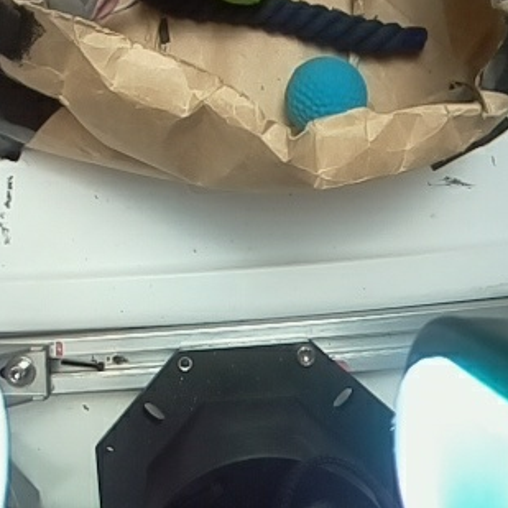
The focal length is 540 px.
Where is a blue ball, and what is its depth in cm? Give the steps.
Pixel: (324, 94)
Edge pixels: (285, 103), (360, 74)
Span in the image = sqrt((360 - 285)**2 + (103 - 74)**2) = 80 px
Physical span ~ 4.1 cm
Distance from the camera = focal length * physical span / span in the image = 540 * 4.1 / 80 = 27.7 cm
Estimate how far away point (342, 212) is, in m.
0.31
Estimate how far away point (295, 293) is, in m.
0.31
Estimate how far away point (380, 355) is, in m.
0.31
